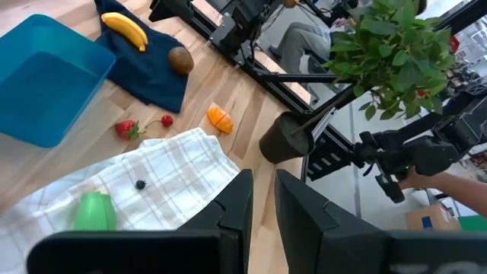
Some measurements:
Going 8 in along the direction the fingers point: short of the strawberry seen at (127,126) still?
Yep.
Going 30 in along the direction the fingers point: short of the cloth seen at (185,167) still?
Nope.
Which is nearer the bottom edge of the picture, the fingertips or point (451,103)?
The fingertips.
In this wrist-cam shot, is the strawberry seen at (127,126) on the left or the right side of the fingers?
left
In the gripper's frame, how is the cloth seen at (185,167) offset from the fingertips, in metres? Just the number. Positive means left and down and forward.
0.123, 0.151, 0.317
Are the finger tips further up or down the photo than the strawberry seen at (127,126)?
Down.
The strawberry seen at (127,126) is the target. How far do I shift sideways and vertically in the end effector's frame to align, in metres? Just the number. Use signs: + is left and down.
0.212, 0.068
